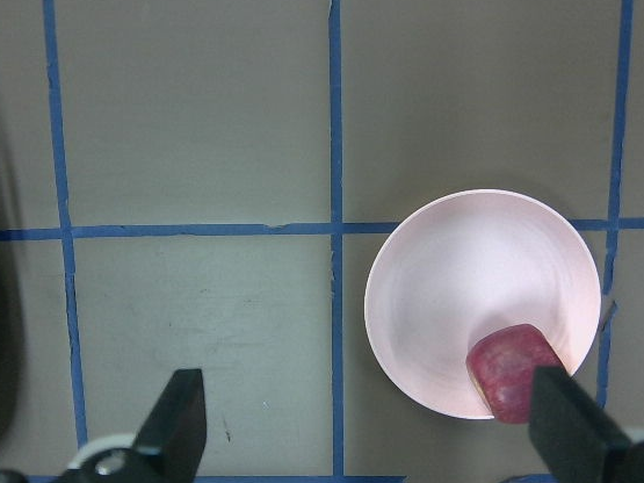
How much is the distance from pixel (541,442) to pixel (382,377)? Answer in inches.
14.1 inches

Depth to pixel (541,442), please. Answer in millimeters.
137 millimeters

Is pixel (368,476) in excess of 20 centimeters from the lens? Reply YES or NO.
YES

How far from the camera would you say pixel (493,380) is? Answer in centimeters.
41.5 centimeters

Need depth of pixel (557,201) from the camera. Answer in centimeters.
46.5 centimeters

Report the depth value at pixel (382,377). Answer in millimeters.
488 millimeters

